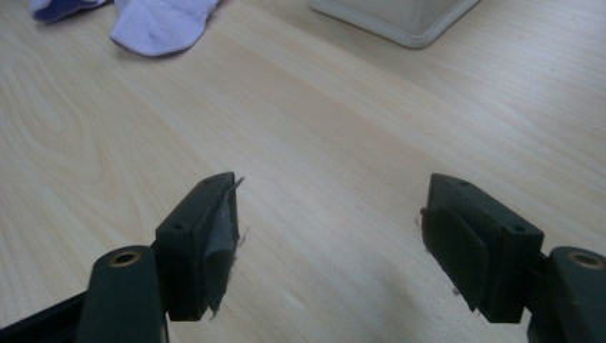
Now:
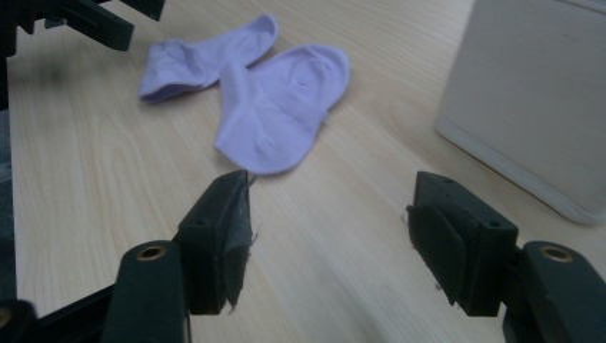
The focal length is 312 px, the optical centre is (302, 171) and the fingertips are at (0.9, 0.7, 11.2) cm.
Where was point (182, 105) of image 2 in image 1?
[80, 21]
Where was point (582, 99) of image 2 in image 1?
out of view
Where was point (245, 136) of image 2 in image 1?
[138, 26]
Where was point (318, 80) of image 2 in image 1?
out of view
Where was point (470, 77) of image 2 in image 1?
out of view
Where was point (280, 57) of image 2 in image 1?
out of view
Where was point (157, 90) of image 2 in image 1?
[50, 3]
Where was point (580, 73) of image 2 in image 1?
out of view
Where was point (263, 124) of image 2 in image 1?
[154, 16]
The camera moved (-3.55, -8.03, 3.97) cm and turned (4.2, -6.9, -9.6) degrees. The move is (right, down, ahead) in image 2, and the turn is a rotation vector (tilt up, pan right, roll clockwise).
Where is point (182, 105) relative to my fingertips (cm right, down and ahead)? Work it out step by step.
Match in image 1: (80, 21)
Lens distortion: small
Corrected for the turn = (80, 21) rotated by (-4.2, 6.9, 9.6) degrees = (161, 29)
Disparity in y = 29 - 105 = -76 px
Pixels from centre = 29 - 171 = -142 px
Depth = (focal length * move down - pixels from centre * move ahead) / disparity = (312 * (-8.03) - (-142) * 3.97) / (-76) = (-2505.36 - (-563.74)) / (-76) = -1941.62 / (-76) = 25.5 cm
Right of the camera = (x - centre x) * depth / focal length = (182 - 302) * 25.5 / 312 = -9.8 cm
Down from the camera = (y - centre y) * depth / focal length = (105 - 171) * 25.5 / 312 = -5.4 cm
Offset = (right, down, depth) - fingertips = (-9.8, -5.4, 25.5) - (0.9, 0.7, 11.2) = (-10.7, -6.1, 14.3) cm
Would the fingertips close on that exact spot? no
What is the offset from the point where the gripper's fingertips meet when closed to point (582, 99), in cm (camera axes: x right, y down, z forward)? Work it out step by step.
Match in image 1: out of view, so can't triangulate
Depth ~ 13.6 cm
Right of the camera = (x - centre x) * depth / focal length = (582 - 302) * 13.6 / 312 = 12.2 cm
Down from the camera = (y - centre y) * depth / focal length = (99 - 171) * 13.6 / 312 = -3.1 cm
Offset = (right, down, depth) - fingertips = (12.2, -3.1, 13.6) - (0.9, 0.7, 11.2) = (11.3, -3.8, 2.4) cm
Would the fingertips close on that exact spot? no
